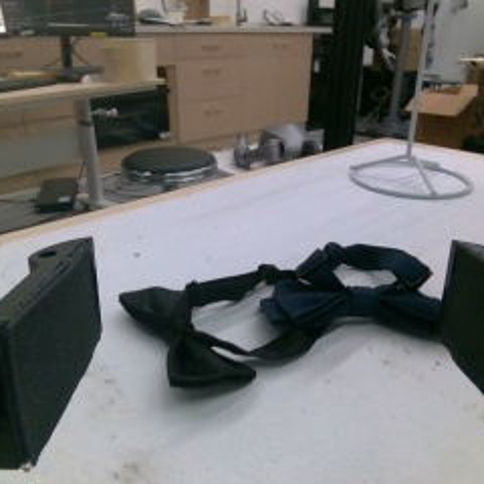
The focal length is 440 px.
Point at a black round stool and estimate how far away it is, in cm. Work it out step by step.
Location: (164, 166)
Edge pixels: (122, 169), (214, 169)
Span in pixels = 214 - 122 = 92 px
Physical span ≈ 29.9 cm
Depth = focal length × physical span / span in pixels = 440 × 29.9 / 92 = 143.0 cm
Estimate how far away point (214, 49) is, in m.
2.928
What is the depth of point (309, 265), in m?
0.280
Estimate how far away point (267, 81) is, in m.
3.260
